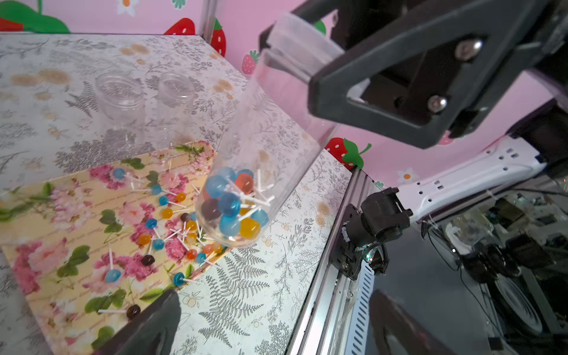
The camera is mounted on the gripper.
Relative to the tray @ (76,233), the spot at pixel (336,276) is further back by 15.6 cm.
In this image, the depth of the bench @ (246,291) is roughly 31.0 cm.
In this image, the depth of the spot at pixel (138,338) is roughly 6.6 cm.
